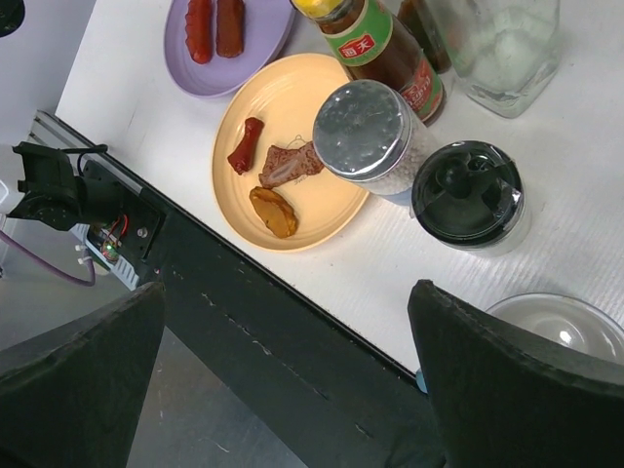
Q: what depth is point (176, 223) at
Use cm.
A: 52.3
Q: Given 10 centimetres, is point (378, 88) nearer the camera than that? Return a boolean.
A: false
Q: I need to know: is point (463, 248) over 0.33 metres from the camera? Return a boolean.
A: false
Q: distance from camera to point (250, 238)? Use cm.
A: 43.8
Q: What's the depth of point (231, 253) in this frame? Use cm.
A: 47.7
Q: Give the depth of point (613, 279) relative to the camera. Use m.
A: 0.302
